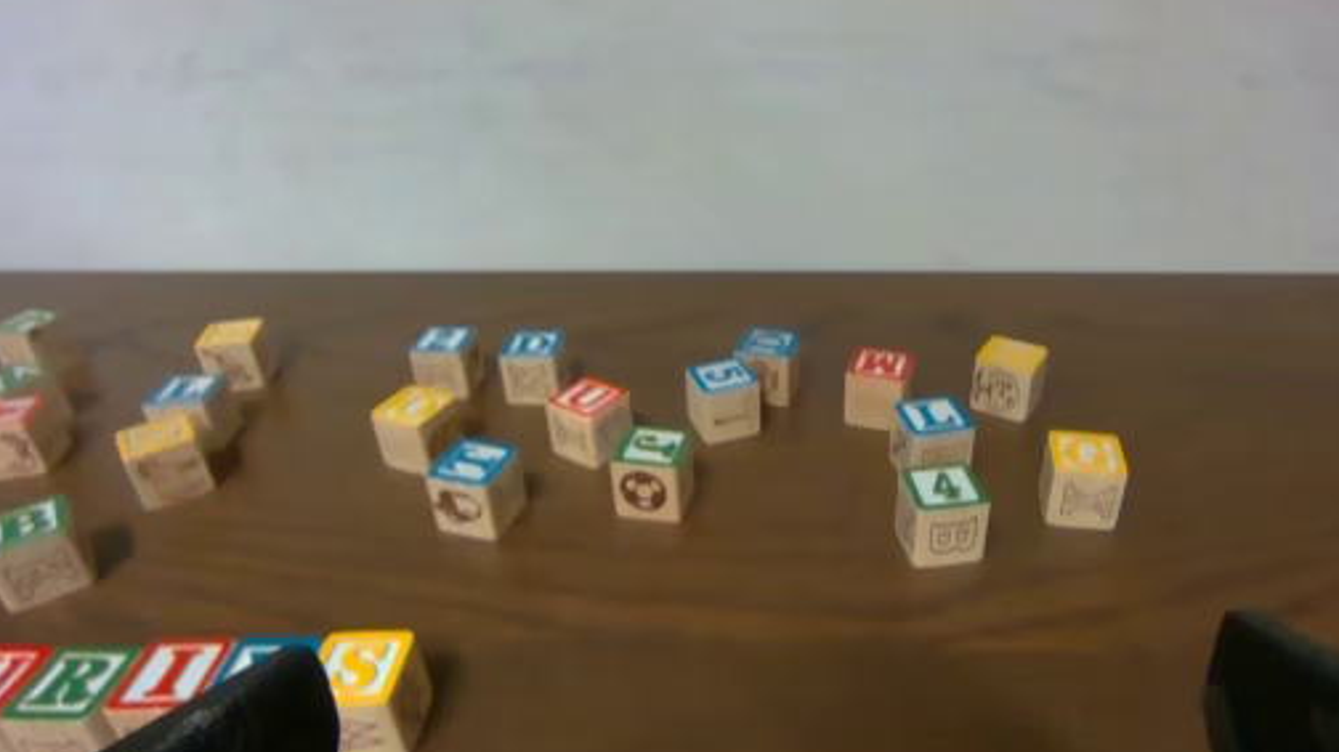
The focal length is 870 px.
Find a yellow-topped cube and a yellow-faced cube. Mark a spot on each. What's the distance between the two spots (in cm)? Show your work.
Yellow-topped cube: at (1008, 376), depth ≈ 43.8 cm
Yellow-faced cube: at (235, 344), depth ≈ 47.9 cm
Difference across the image ≈ 41.9 cm
Depth difference = 47.9 - 43.8 = 4.1 cm
Straight-line distance = sqrt(difference across the image^2 + depth difference^2) = sqrt(41.9^2 + 4.1^2) = 42.1 cm
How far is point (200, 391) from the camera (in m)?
0.431
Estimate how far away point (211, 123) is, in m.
0.593
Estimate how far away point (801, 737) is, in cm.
28.7
